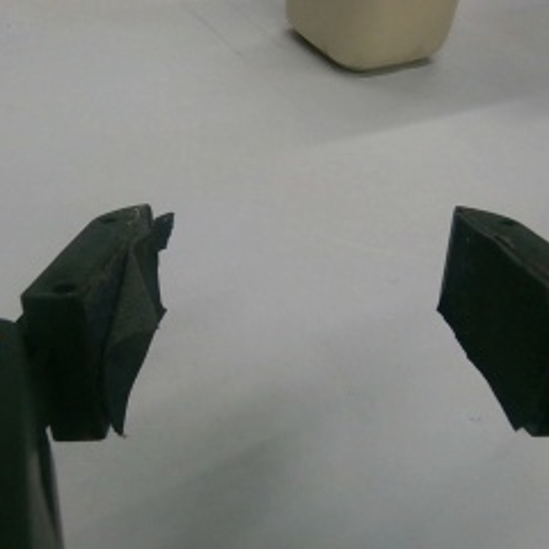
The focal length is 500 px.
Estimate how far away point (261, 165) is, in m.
0.219
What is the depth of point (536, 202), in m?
0.222
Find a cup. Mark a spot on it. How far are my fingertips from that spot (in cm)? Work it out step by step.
Where the fingertips would meet: at (299, 253), depth ≈ 10.8 cm
Cup: at (376, 30), depth ≈ 26.2 cm
Ahead = object depth - fingertip depth = 26.2 - 10.8 = 15.4 cm
Right of the fingertips ≈ 4.8 cm
Down from the fingertips ≈ -12.5 cm
Total distance = √(ahead² + right² + down²) = √(15.4² + 4.8² + (-12.5)²) = 20.4 cm
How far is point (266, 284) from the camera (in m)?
0.173
